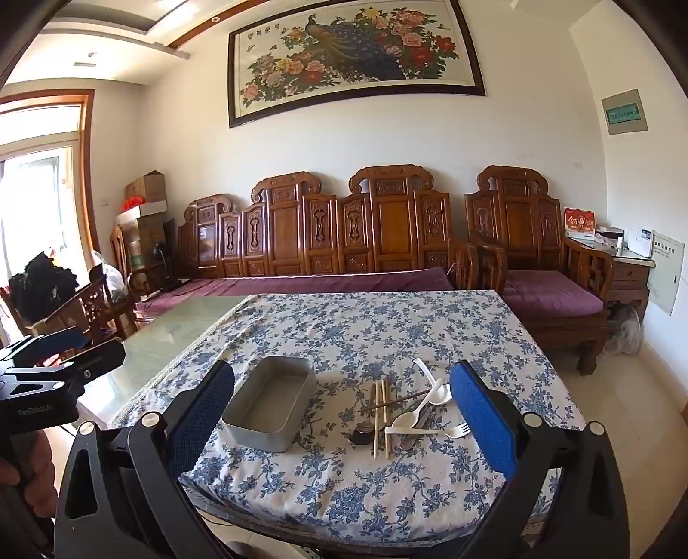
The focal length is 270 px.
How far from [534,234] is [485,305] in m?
0.998

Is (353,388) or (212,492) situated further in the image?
(353,388)

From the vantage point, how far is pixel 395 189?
151.1 cm

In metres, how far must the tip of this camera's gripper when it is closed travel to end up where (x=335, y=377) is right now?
0.449

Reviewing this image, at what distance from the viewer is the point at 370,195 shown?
155.5 cm

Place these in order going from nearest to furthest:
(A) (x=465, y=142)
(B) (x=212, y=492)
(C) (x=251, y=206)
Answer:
(B) (x=212, y=492), (A) (x=465, y=142), (C) (x=251, y=206)

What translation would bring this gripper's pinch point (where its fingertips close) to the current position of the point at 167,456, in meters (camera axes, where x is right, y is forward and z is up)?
(-0.055, -0.073, -0.015)

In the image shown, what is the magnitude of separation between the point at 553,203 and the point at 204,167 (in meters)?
2.573

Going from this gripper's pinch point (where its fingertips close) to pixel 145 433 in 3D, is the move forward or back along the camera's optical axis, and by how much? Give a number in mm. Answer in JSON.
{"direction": "back", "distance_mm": 74}

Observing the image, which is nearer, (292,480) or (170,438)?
(170,438)

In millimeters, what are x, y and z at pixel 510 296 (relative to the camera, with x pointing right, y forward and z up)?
(734, 993, -25)

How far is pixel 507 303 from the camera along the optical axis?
0.967 meters

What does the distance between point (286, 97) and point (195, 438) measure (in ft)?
6.514

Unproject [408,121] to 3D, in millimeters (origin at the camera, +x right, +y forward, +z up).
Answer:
(416, 1383, 1059)

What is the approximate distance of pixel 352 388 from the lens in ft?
1.683

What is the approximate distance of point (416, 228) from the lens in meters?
1.513

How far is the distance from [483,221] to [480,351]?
114.3 centimetres

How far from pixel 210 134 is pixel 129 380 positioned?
6.336ft

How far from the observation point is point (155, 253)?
66.75 inches

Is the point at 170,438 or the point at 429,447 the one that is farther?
the point at 429,447

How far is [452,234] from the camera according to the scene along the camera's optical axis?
1.454 m

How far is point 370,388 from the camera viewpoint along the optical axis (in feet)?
1.667

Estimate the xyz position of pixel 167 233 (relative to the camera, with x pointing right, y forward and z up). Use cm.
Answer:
(-156.0, 195.4, 50.8)

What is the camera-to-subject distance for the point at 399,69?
4.048 feet

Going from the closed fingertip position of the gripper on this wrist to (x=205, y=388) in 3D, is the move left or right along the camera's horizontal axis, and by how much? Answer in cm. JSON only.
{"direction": "left", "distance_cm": 5.3}

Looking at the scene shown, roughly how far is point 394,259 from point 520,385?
1201 mm

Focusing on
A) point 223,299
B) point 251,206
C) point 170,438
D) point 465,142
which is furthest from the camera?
point 251,206
